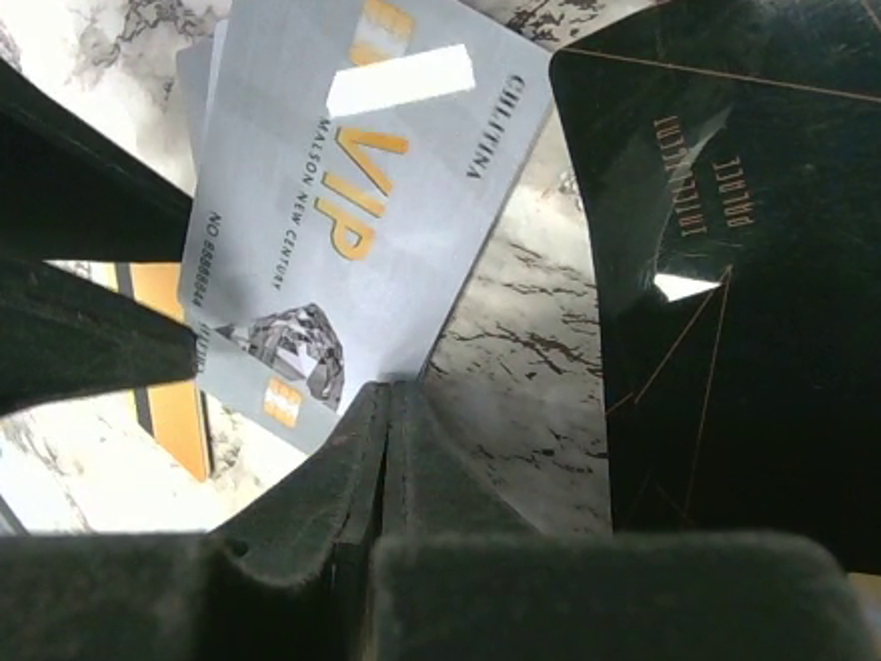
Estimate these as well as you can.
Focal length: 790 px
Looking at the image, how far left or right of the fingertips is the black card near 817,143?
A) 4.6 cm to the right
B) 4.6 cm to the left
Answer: A
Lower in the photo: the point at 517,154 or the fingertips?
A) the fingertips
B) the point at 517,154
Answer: A
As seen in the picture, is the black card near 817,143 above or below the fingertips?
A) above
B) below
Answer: A
